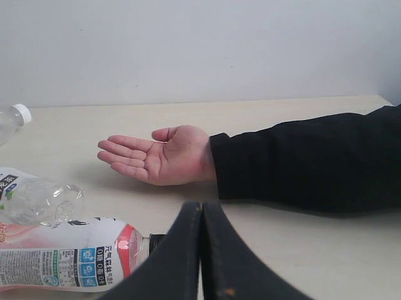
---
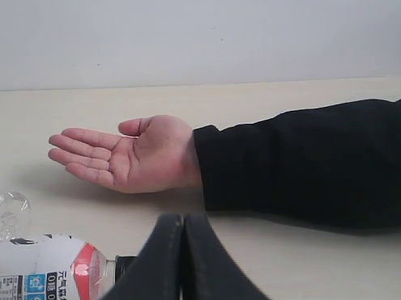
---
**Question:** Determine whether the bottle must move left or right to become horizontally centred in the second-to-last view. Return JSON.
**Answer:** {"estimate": "right"}

